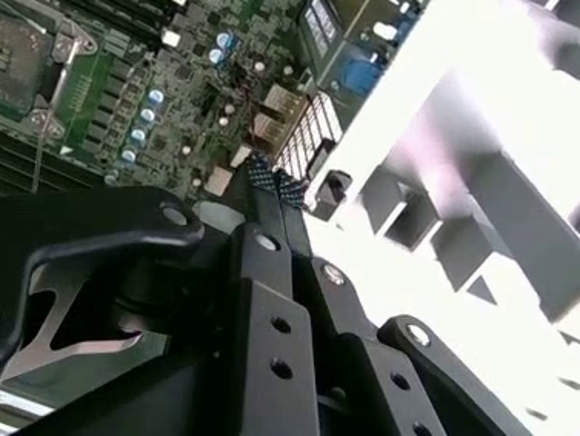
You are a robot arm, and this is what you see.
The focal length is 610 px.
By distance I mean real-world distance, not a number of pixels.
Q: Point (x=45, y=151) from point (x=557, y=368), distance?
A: 41.7 centimeters.
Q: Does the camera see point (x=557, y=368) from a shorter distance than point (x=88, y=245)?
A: No.
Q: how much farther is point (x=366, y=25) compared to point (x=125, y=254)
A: 12.9 centimeters.
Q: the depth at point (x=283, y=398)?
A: 7.8 centimeters.
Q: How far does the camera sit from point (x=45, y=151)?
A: 35.5 centimeters.
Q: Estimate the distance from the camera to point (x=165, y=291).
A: 10.7 centimeters.
